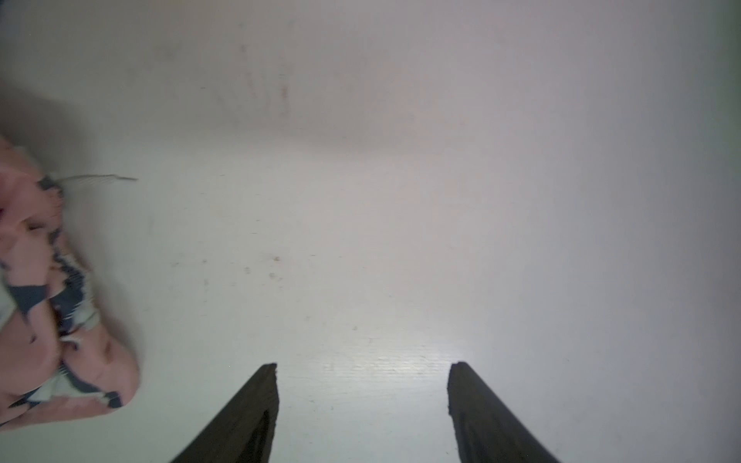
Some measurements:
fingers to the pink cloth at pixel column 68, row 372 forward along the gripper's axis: 6.7 cm
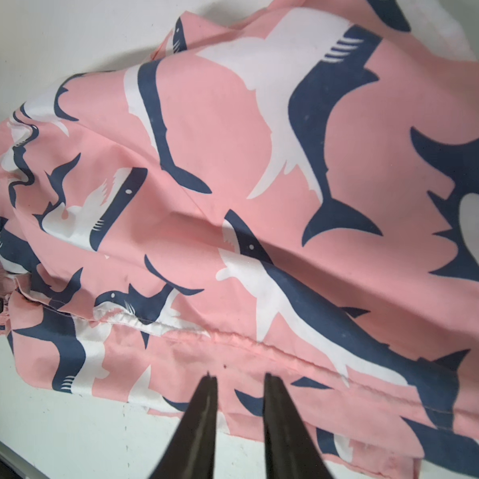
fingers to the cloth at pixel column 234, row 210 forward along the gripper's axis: 9.8 cm
